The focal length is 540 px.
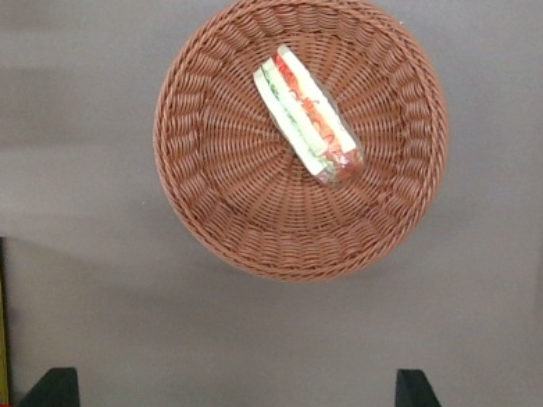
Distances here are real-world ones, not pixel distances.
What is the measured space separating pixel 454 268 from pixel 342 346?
16.0 centimetres

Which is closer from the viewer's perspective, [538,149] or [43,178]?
[538,149]

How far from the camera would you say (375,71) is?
1.820 ft

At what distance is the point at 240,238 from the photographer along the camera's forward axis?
0.587 m

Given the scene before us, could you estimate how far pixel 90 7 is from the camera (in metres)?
0.577

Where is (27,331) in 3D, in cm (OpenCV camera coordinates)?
(-30.0, 15.7, 66.5)

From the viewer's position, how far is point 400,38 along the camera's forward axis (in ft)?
1.660

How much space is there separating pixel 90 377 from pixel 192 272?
193mm

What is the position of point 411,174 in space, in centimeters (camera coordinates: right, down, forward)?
(14.5, -3.0, 55.4)

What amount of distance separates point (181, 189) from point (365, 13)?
25.3 cm

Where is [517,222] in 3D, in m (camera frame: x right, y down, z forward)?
(0.274, 0.022, 0.593)

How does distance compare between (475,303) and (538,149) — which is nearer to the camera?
(538,149)

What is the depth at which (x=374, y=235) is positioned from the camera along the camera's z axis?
566 millimetres

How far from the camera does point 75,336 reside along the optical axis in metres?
0.662

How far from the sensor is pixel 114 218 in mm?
626

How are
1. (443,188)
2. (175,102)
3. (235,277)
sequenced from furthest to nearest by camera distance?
(235,277)
(443,188)
(175,102)

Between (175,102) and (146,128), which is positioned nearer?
(175,102)

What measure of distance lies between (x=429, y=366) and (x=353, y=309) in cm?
11.7

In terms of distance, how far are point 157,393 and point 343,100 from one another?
421 mm

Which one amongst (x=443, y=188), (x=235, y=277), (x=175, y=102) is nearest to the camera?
(x=175, y=102)

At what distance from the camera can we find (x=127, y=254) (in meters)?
0.634

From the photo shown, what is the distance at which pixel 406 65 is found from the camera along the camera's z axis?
1.710ft

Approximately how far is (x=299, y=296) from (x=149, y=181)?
218 millimetres
